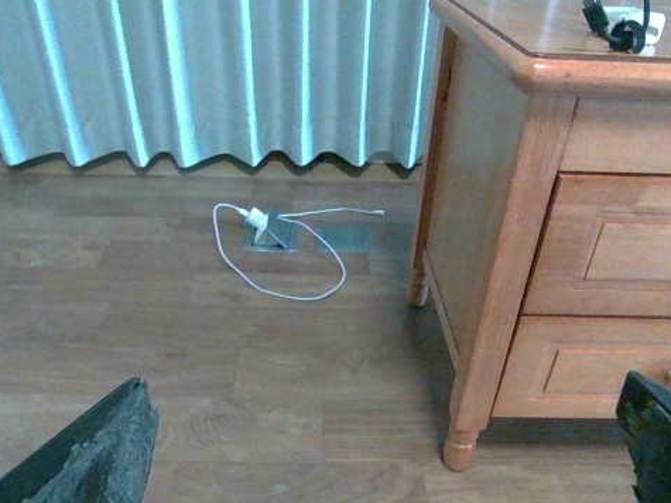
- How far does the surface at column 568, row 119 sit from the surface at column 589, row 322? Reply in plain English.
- Estimated: 0.220 metres.
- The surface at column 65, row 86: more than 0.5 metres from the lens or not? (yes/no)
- Yes.
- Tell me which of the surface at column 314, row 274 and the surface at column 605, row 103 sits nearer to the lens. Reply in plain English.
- The surface at column 605, row 103 is the nearer one.
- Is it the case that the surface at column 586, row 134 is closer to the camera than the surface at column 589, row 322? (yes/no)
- Yes.
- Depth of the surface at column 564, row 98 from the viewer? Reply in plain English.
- Roughly 0.449 metres.
